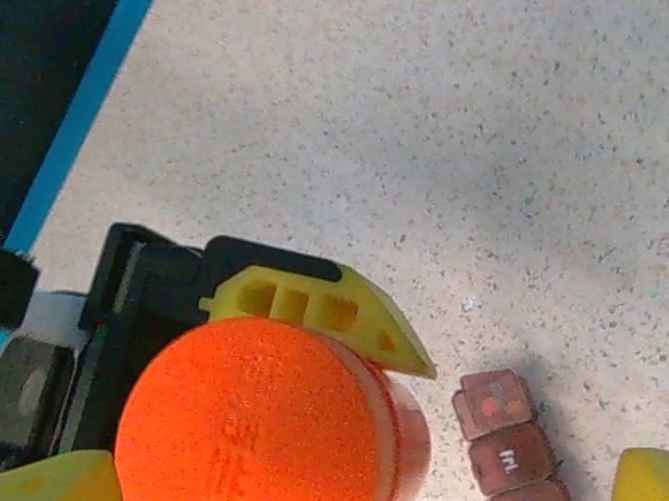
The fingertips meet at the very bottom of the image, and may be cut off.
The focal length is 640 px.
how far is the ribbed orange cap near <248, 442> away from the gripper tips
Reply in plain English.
From the end effector fingertips to the ribbed orange cap near <248, 442> it is 2.5 cm.
